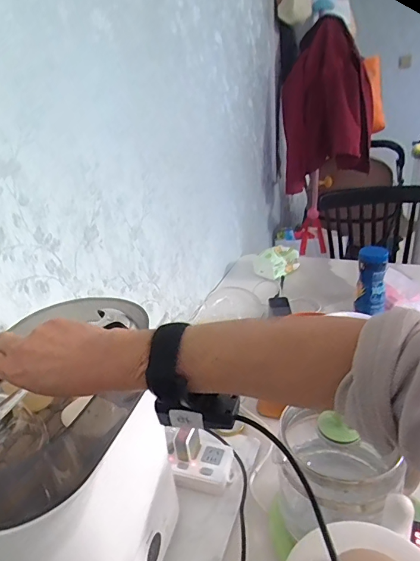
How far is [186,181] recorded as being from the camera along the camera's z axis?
103.2 centimetres

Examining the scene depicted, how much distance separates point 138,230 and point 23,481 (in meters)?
0.571

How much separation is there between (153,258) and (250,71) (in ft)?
2.868

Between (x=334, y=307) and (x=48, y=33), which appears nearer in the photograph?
(x=48, y=33)

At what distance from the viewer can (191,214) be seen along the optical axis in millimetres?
1090

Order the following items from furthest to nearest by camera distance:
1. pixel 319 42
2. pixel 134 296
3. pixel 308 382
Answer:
pixel 319 42, pixel 134 296, pixel 308 382

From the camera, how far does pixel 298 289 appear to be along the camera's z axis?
4.356 feet

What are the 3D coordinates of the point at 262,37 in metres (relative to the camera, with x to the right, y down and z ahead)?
(0.195, -0.900, 1.530)

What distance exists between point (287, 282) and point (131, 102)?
29.75 inches

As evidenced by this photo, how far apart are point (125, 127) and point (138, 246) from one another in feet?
0.777

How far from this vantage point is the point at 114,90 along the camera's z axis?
0.750m

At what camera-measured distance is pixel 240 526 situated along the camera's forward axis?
23.05 inches

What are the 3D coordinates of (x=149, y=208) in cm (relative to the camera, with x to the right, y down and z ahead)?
(-13.3, -15.6, 89.9)

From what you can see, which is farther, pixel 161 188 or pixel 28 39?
pixel 161 188

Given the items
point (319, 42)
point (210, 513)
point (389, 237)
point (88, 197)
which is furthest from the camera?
point (389, 237)

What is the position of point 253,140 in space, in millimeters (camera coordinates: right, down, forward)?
(163, -522, 1540)

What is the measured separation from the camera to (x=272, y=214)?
1988mm

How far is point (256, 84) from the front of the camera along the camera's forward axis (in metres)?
1.529

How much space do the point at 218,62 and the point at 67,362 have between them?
41.14 inches

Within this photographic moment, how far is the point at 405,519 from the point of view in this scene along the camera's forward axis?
371mm

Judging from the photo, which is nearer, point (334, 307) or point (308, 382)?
point (308, 382)

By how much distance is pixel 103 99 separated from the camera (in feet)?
2.359

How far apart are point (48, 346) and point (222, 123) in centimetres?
104.9
